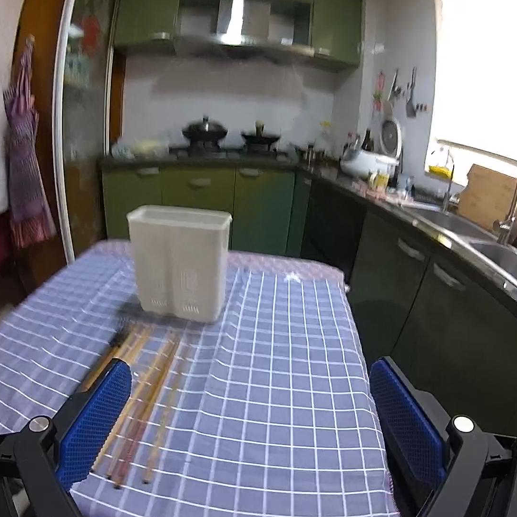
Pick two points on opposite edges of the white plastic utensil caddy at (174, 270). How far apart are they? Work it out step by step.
Actual size ~ 16.5 cm
Edges: (171, 314), (180, 207)
Apparent size = sqrt((180 - 171)**2 + (314 - 207)**2) = 107 px
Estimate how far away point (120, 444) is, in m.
0.252
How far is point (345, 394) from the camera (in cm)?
33.8
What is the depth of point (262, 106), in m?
2.050
